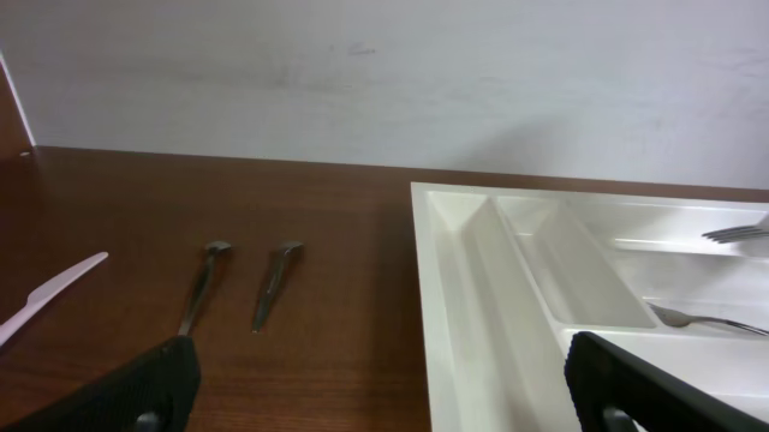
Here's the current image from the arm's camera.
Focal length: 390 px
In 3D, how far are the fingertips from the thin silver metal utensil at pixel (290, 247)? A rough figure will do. 0.34 m.
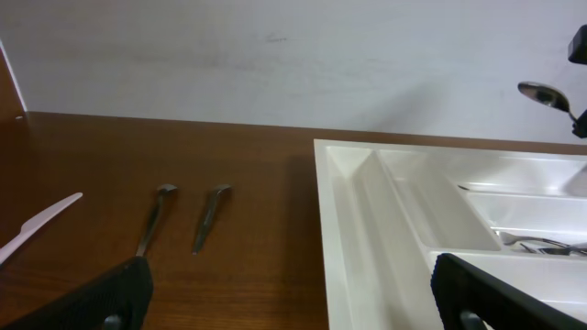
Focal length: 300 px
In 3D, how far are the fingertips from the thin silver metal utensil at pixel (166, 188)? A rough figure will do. 0.36 m.
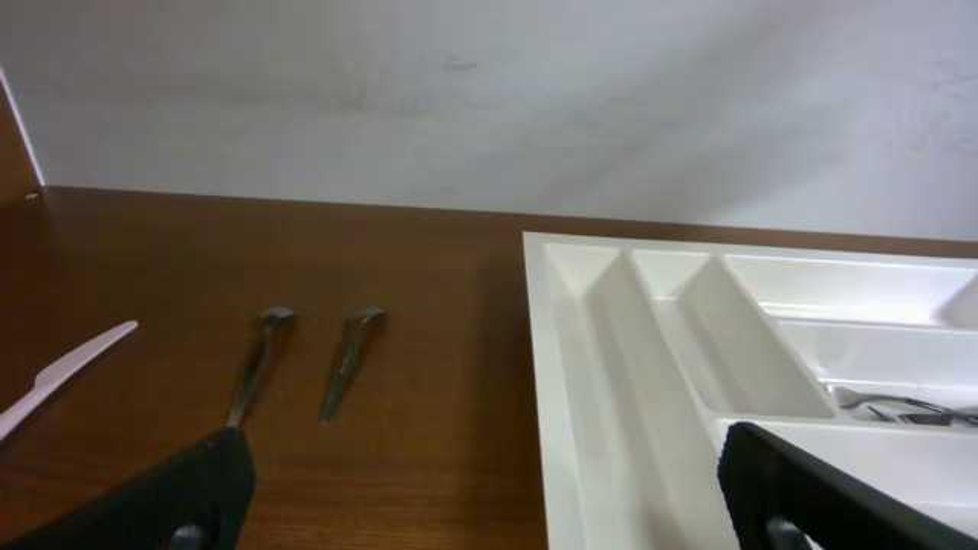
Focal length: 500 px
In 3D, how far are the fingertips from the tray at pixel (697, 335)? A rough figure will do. 0.38 m.
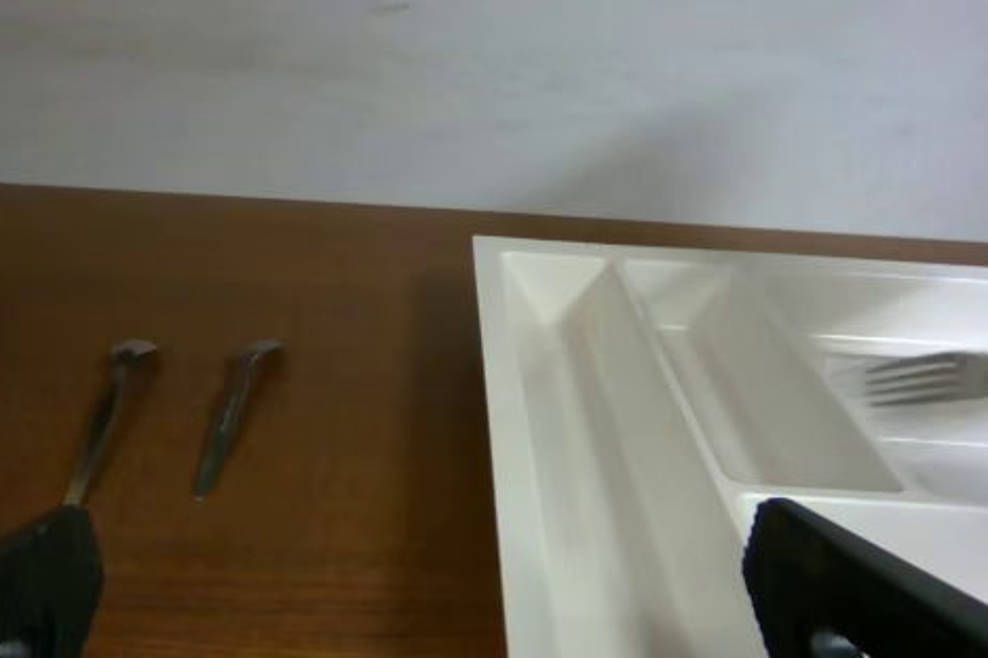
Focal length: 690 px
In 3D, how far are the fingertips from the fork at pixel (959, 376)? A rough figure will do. 0.39 m.
